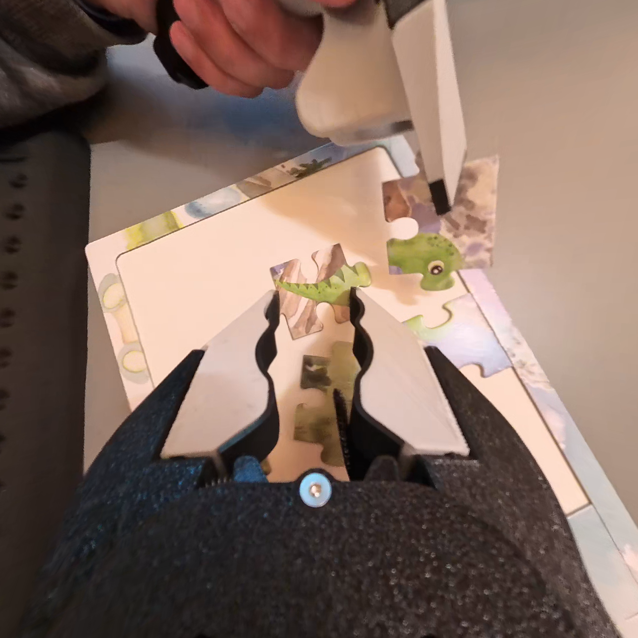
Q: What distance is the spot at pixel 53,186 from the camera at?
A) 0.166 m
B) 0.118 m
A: A)
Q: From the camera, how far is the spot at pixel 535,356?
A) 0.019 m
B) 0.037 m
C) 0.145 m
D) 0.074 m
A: C)
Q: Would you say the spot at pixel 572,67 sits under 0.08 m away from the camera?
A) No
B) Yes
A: A)
